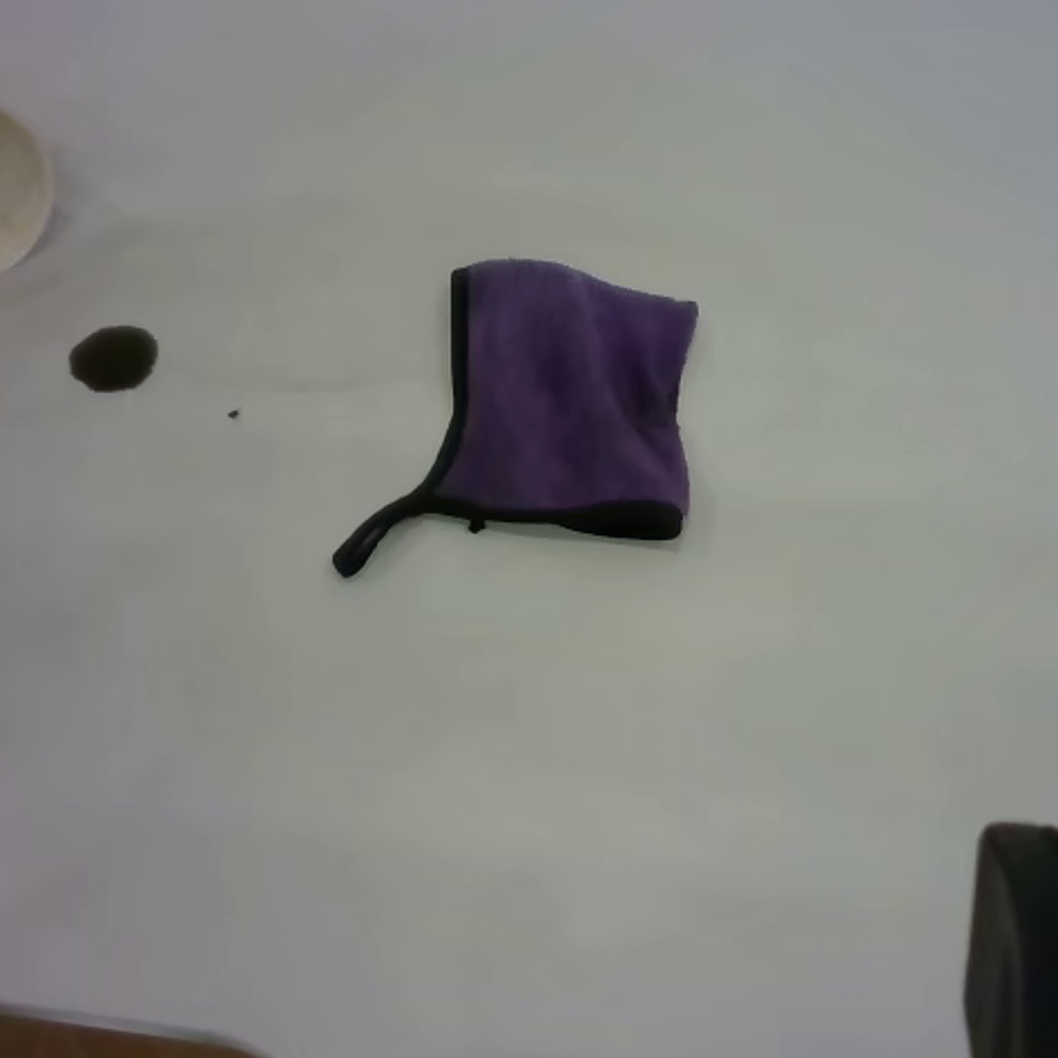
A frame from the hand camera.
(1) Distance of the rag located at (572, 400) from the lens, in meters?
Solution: 0.569m.
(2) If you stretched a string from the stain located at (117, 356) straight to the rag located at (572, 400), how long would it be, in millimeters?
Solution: 198mm.
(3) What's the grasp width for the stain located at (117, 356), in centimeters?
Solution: 3.7cm.
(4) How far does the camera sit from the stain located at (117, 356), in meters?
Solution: 0.587m.
